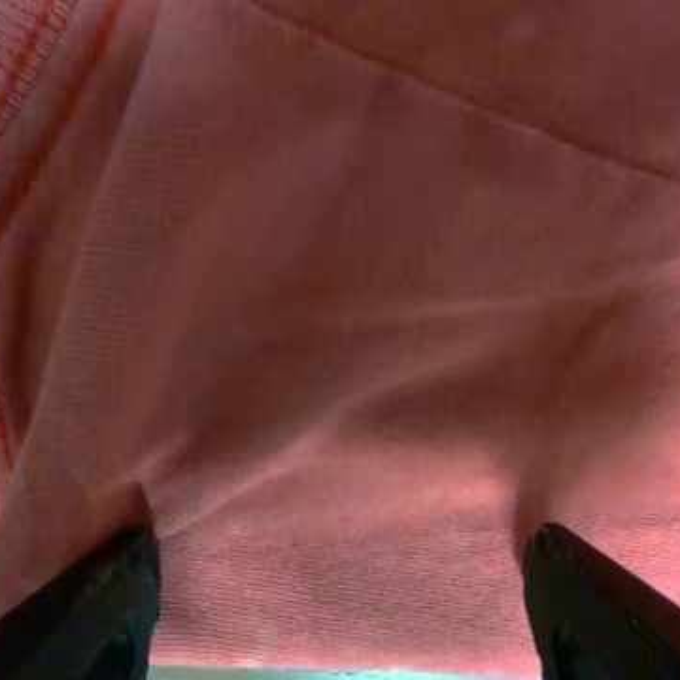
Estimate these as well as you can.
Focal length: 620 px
What lateral offset do the fingertips have to make up to be aligned with the coral cloth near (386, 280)? No need to be exact.
7 millimeters to the right
In the direction the gripper is pointing, how far off is the coral cloth? No need to be exact.
10 millimeters
